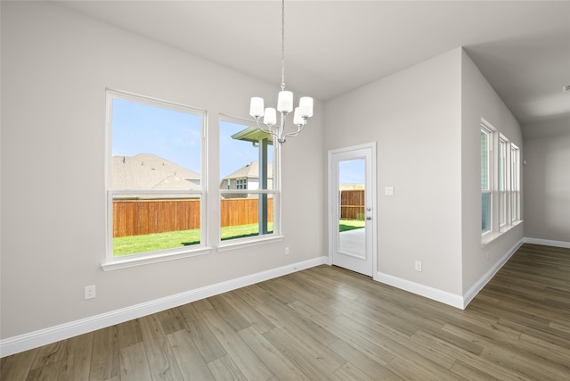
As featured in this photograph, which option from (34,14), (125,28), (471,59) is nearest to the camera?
(34,14)

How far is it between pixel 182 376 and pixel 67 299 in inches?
54.0

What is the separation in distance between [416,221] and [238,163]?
8.45ft

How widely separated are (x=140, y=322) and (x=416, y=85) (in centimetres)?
432

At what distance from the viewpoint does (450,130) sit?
9.18 ft

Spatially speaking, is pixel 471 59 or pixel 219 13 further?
pixel 471 59

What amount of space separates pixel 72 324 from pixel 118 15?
2.97 meters

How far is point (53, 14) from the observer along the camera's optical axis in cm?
213

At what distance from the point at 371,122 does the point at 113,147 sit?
343cm

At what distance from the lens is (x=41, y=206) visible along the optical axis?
2066 millimetres

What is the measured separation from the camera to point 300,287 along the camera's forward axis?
3289mm

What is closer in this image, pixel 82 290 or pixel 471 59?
pixel 82 290

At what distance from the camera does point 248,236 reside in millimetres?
3523

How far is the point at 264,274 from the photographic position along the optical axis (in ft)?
11.6

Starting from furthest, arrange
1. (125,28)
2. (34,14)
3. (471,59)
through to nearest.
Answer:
(471,59) > (125,28) > (34,14)

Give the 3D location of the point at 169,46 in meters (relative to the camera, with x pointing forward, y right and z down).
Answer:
(2.77, -1.36, -1.69)

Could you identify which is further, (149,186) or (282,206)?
(282,206)

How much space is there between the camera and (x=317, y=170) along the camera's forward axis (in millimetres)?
4336

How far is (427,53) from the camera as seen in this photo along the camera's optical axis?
288cm

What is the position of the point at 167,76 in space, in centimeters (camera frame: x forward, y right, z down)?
(275, -137, -134)

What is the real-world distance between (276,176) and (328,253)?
5.80 feet

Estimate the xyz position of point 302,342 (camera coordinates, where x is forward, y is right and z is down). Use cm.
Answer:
(211, 16, 136)

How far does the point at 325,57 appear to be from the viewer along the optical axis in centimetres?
299
